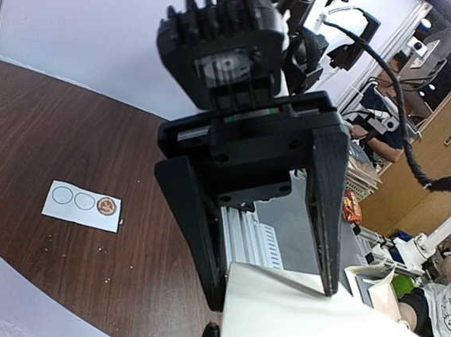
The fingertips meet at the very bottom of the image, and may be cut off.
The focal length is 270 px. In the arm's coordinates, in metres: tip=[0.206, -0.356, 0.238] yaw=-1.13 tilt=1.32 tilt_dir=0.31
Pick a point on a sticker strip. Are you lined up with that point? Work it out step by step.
Sticker strip: at (82, 206)
Going straight down, the gripper lands: below the picture
Gap right in the picture ≈ -0.116 m
Gap up in the picture ≈ 0.228 m
Picture right, in the arm's axes = (cos(yaw), sin(yaw)) = (cos(-1.13), sin(-1.13)) = (0.427, -0.904)
Picture up, in the arm's axes = (-sin(yaw), cos(yaw)) = (0.904, 0.427)
Move = gap right · picture right + gap up · picture up = -0.116 · (0.427, -0.904) + 0.228 · (0.904, 0.427) = (0.157, 0.202) m
Target = tip + move = (0.206, -0.356) + (0.157, 0.202) = (0.363, -0.154) m
Length of the move = √(0.157² + 0.202²) = 0.256 m
Lined up (within 0.02 m)? 0.256 ≥ 0.02, so no
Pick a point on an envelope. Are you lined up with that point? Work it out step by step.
Envelope: at (28, 331)
Going straight down, the gripper lands: below the picture
Gap right in the picture ≈ -0.115 m
Gap up in the picture ≈ 0.029 m
Picture right, in the arm's axes = (cos(yaw), sin(yaw)) = (cos(-1.13), sin(-1.13)) = (0.427, -0.904)
Picture up, in the arm's axes = (-sin(yaw), cos(yaw)) = (0.904, 0.427)
Move = gap right · picture right + gap up · picture up = -0.115 · (0.427, -0.904) + 0.029 · (0.904, 0.427) = (-0.023, 0.116) m
Target = tip + move = (0.206, -0.356) + (-0.023, 0.116) = (0.183, -0.240) m
Length of the move = √((-0.023)² + 0.116²) = 0.118 m
Lined up (within 0.02 m)? 0.118 ≥ 0.02, so no
